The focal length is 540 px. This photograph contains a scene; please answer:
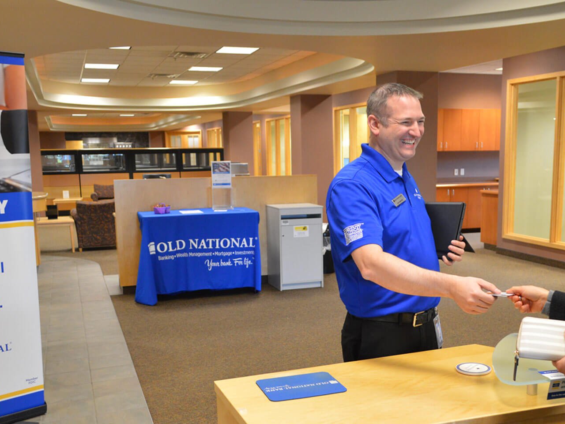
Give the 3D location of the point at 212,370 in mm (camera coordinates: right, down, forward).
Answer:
(-521, 1198, 4100)

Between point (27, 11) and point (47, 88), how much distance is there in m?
8.55

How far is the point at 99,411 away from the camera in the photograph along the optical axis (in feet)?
11.4

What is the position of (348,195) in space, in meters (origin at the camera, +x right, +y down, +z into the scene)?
(0.23, -0.06, 1.83)

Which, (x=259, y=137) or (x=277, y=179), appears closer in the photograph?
(x=277, y=179)

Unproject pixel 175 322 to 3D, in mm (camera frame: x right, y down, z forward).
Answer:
(-1052, 1084, 5368)

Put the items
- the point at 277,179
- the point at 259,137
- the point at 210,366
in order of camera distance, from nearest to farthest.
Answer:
the point at 210,366 < the point at 277,179 < the point at 259,137

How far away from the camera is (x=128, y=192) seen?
20.7 feet

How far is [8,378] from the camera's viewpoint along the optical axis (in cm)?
313

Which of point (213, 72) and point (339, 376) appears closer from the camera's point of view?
point (339, 376)

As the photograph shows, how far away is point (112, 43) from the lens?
21.1ft

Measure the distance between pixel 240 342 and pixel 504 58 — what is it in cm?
565

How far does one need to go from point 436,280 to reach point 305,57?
29.6ft

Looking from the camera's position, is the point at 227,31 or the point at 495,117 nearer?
the point at 227,31

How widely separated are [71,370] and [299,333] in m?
1.89

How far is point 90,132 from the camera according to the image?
26111 mm

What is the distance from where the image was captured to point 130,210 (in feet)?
20.7

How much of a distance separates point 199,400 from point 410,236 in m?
2.26

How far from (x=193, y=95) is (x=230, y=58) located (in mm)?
4540

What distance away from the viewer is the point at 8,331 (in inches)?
122

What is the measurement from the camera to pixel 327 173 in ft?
39.0

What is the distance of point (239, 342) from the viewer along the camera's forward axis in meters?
4.70

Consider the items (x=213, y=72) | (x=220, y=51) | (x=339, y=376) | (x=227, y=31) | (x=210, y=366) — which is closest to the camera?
(x=339, y=376)
